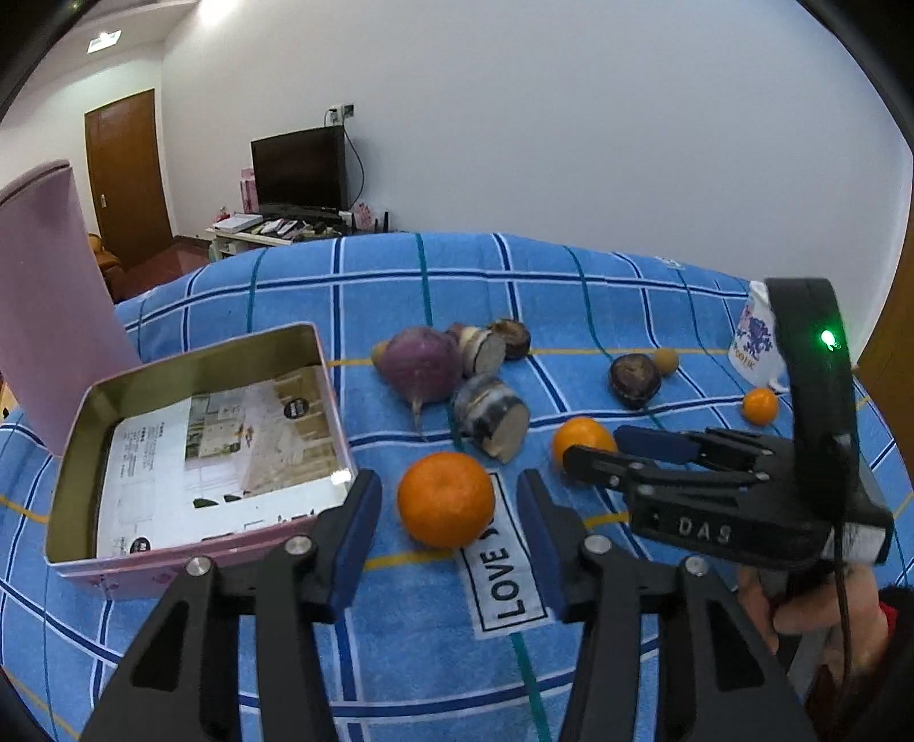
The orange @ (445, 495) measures 0.045 metres across.
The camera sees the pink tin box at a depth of 0.229 metres.
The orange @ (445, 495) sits 0.150 metres from the camera.
